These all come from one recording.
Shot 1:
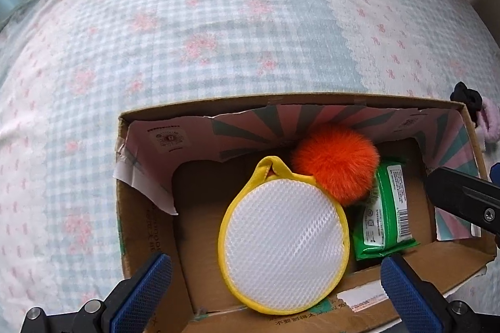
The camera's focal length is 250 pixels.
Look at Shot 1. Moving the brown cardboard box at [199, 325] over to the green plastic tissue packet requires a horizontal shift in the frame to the right.
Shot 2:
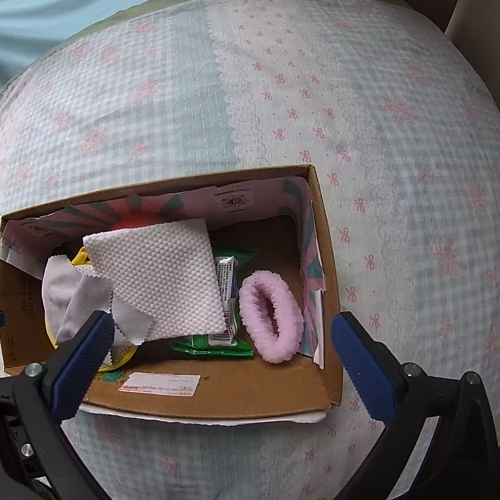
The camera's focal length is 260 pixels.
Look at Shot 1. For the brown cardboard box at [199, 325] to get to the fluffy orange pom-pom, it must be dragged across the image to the right.
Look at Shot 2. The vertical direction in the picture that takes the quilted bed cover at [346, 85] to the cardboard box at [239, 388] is down.
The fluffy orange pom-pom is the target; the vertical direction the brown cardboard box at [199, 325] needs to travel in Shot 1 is up.
